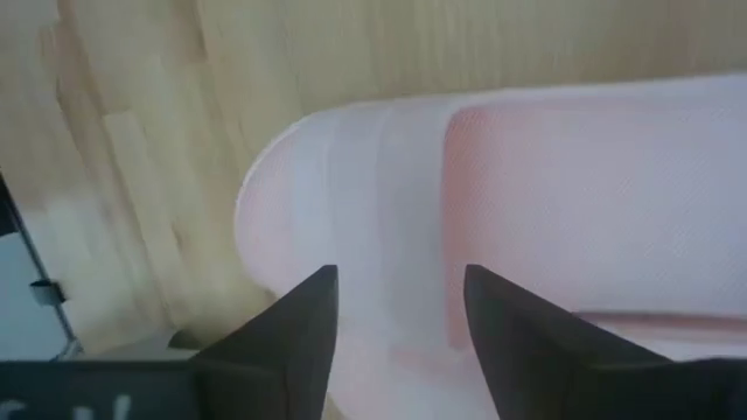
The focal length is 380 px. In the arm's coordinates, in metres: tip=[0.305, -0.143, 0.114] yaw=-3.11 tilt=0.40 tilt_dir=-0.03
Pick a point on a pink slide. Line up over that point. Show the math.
Pink slide: at (512, 222)
Going straight down, the gripper lands at: (473, 178)
Error right in the picture ≈ 0.026 m
Error up in the picture ≈ -0.001 m
Picture right, in the arm's axes = (cos(yaw), sin(yaw)) = (cos(-3.11), sin(-3.11)) = (-1.000, -0.032)
Picture up, in the arm's axes = (-sin(yaw), cos(yaw)) = (0.032, -1.000)
Move = error right × picture right + error up × picture up = 0.026 × (-1.000, -0.032) + (-0.001) × (0.032, -1.000) = (-0.026, 0.000) m
New position = tip + move = (0.305, -0.143) + (-0.026, 0.000) = (0.279, -0.143) m
Length of the move = √((-0.026)² + 0.000²) = 0.026 m
Lined up before the move (within 0.02 m)? 0.026 ≥ 0.02, so no
